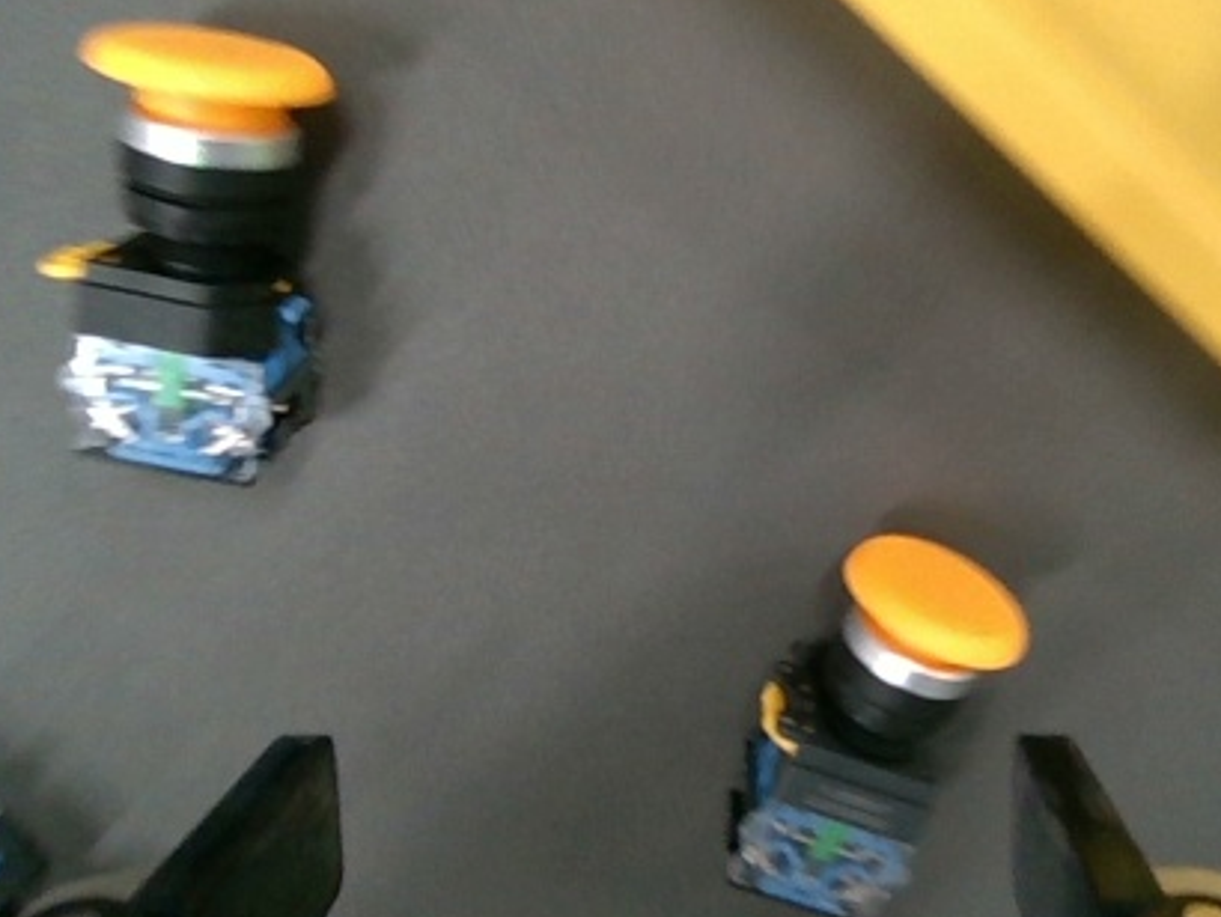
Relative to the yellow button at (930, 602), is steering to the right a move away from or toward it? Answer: toward
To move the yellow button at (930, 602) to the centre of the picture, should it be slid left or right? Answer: left
